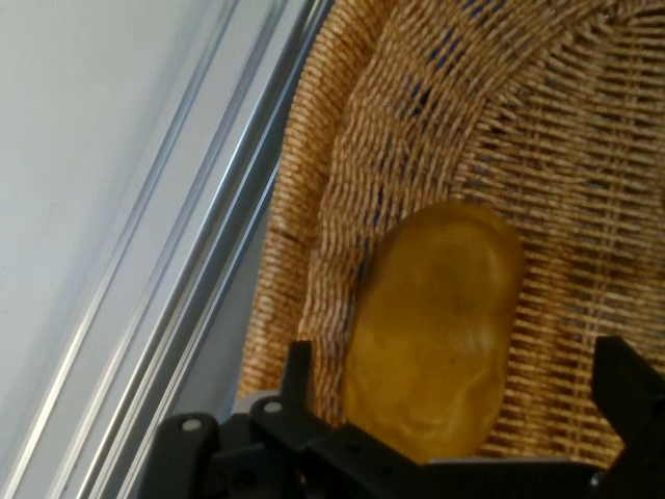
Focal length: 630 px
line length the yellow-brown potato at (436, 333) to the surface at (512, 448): 2.6 in
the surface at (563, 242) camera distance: 9.7 in
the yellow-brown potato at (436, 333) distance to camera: 8.3 in
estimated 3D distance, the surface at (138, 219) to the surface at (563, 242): 8.9 in
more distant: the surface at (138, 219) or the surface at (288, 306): the surface at (138, 219)
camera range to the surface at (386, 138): 9.8 in
